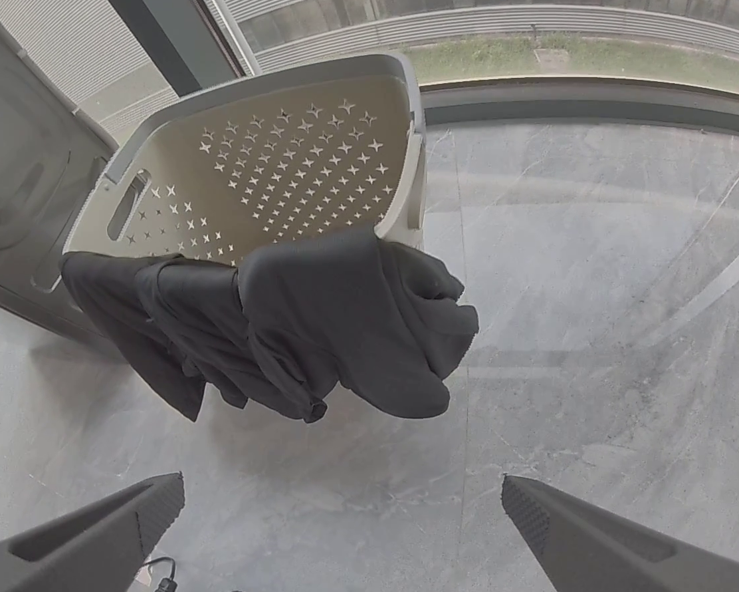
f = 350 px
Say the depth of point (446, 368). roughly 32.5 cm
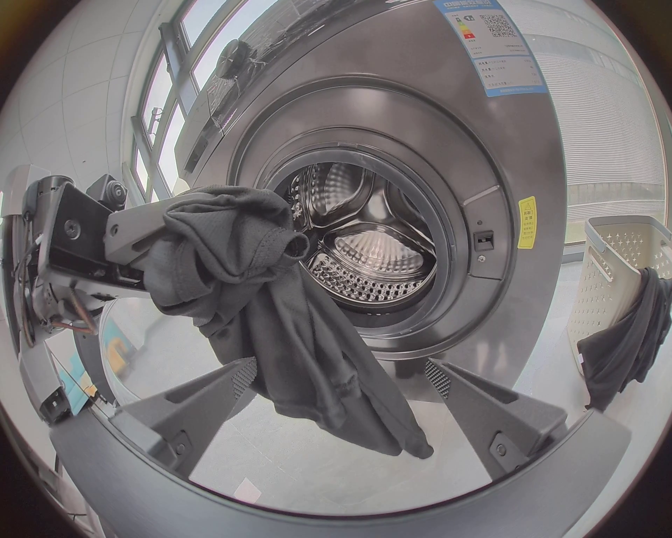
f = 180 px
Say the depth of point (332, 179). roughly 50.8 cm
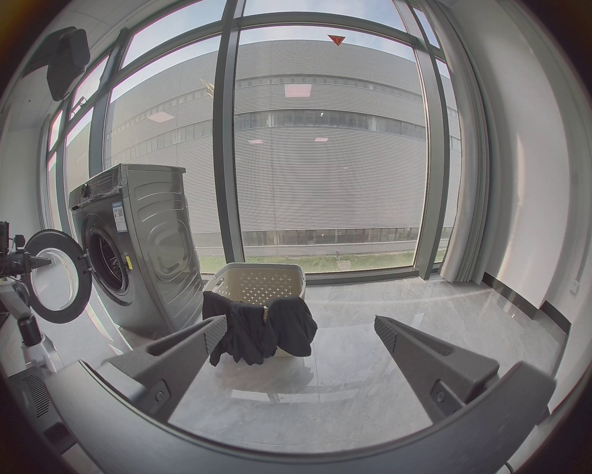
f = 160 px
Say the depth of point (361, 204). roughly 106.7 cm
